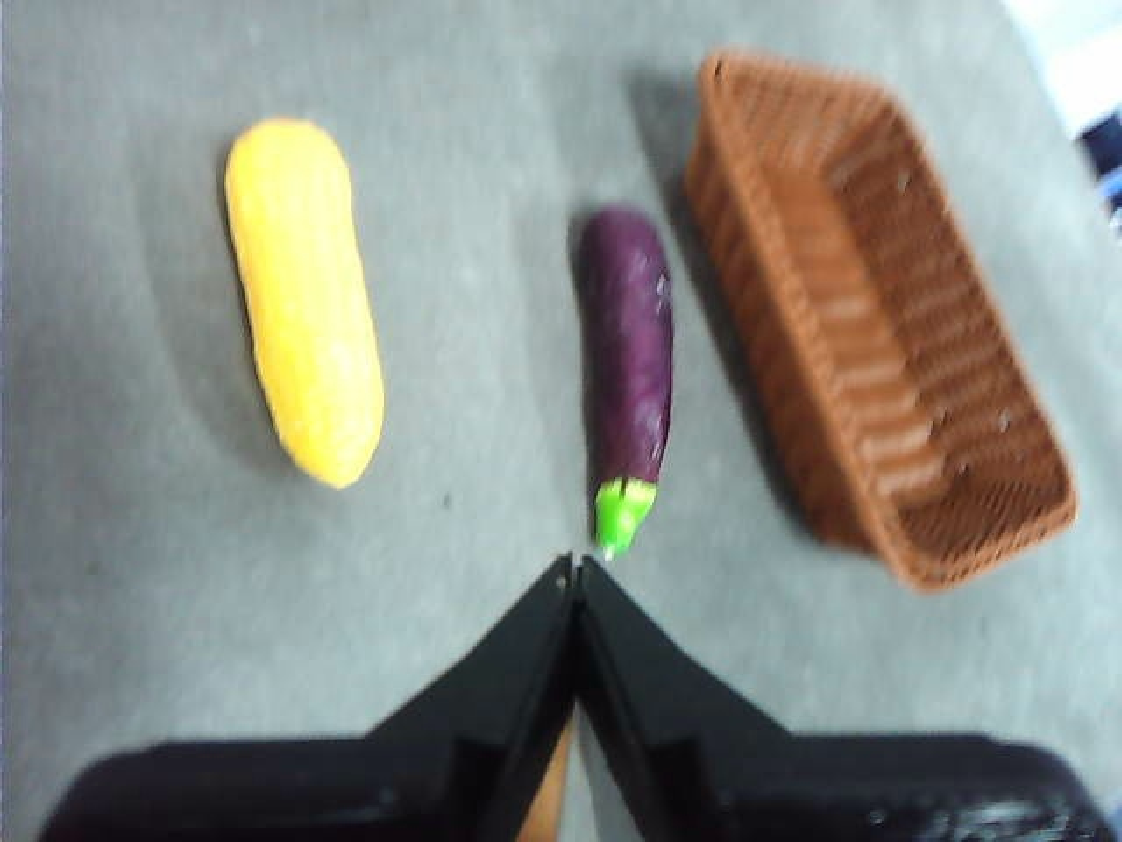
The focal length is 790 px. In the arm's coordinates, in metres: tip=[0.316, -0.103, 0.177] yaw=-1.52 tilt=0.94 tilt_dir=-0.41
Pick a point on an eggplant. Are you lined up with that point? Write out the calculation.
Eggplant: pixel (626, 360)
Spot straight below the gripper: (313, 693)
Gap right in the image ≈ 0.108 m
Gap up in the image ≈ 0.141 m
Image right, in the arm's axes = (cos(yaw), sin(yaw)) = (cos(-1.52), sin(-1.52)) = (0.051, -0.999)
Image up, in the arm's axes = (-sin(yaw), cos(yaw)) = (0.999, 0.051)
Move = gap right × image right + gap up × image up = 0.108 × (0.051, -0.999) + 0.141 × (0.999, 0.051) = (0.146, -0.101) m
Target = tip + move = (0.316, -0.103) + (0.146, -0.101) = (0.462, -0.204) m
Distance to move = √(0.146² + (-0.101)²) = 0.178 m
Lined up (within 0.02 m)? 0.178 ≥ 0.02, so no
